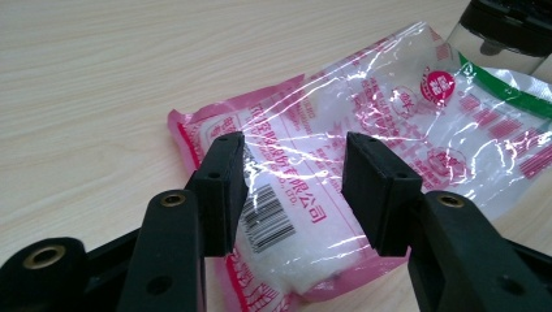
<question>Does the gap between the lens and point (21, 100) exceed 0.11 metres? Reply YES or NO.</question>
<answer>YES</answer>
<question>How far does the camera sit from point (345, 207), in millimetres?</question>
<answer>140</answer>
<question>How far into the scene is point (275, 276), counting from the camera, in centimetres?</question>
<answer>12.8</answer>
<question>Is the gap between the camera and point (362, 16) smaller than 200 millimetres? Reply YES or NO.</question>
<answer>NO</answer>
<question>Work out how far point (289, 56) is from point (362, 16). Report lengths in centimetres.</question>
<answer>16.6</answer>
